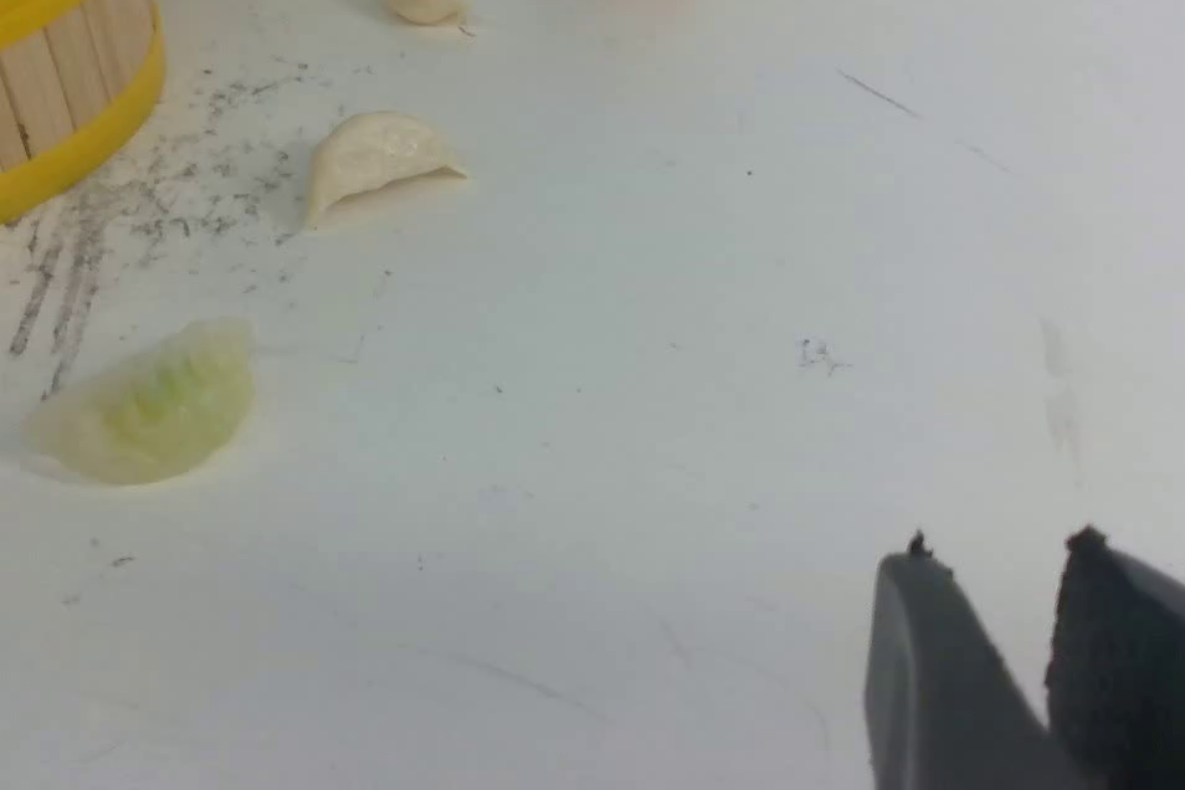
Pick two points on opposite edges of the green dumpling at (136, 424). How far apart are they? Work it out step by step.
Physical size ~ 5.2 cm
Opposite edges: (60, 463), (253, 365)
Size in the image = sqrt((253 - 60)**2 + (463 - 365)**2) = 216 px
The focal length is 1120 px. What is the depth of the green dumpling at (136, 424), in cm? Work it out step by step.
Distance = focal length * physical size / size in the image = 1120 * 5.2 / 216 = 27.0 cm
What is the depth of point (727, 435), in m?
0.292
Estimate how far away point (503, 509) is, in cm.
27.1
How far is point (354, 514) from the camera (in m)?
0.269
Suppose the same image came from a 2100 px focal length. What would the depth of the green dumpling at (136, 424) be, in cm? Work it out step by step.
Distance = focal length * physical size / size in the image = 2100 * 5.2 / 216 = 50.6 cm
